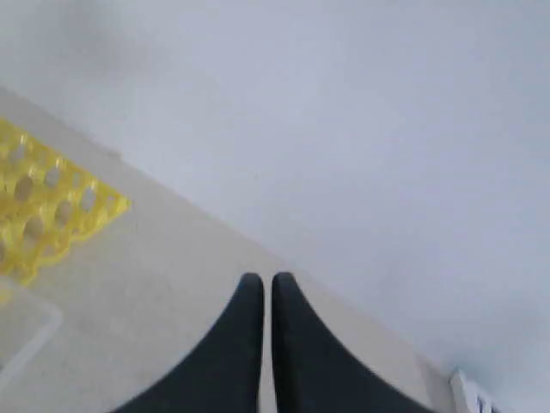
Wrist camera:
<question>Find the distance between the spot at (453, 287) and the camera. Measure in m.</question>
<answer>Approx. 0.673 m.</answer>
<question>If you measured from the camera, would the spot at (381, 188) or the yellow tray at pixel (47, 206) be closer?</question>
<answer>The yellow tray at pixel (47, 206).</answer>
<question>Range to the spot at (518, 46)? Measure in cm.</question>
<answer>Approx. 56.3 cm.</answer>
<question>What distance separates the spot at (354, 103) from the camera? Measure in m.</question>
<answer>Approx. 0.616 m.</answer>
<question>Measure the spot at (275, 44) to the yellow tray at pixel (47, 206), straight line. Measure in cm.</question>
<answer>Approx. 36.5 cm.</answer>
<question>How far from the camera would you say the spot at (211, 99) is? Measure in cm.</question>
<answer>Approx. 64.2 cm.</answer>
